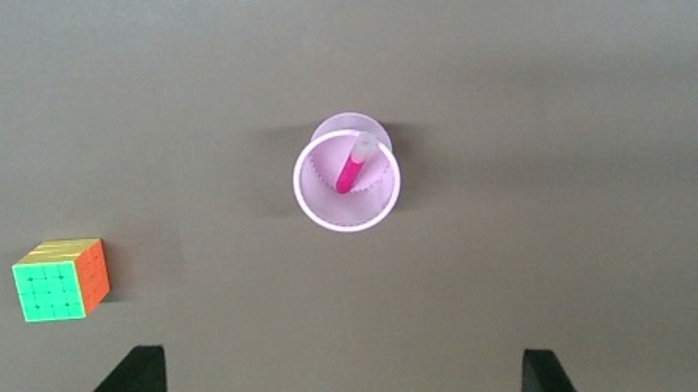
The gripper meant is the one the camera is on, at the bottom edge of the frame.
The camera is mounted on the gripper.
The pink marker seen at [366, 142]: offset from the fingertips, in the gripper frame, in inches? The gripper should go 0.1 inches to the left, 1.7 inches up and 13.2 inches forward.
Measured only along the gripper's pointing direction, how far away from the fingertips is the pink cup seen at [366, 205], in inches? About 15.8 inches, forward only.
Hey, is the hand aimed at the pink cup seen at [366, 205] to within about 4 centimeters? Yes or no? yes
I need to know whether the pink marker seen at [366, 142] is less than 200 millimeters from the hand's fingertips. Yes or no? no
